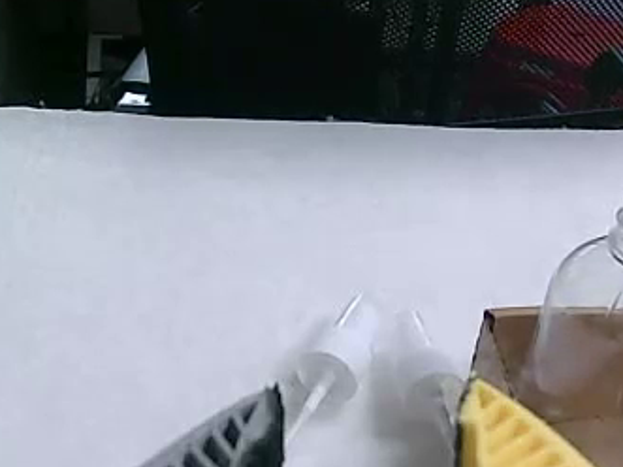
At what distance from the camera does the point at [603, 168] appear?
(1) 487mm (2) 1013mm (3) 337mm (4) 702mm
(1)
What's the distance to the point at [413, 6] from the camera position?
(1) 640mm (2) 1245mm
(1)
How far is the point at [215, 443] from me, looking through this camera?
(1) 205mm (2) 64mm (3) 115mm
(3)
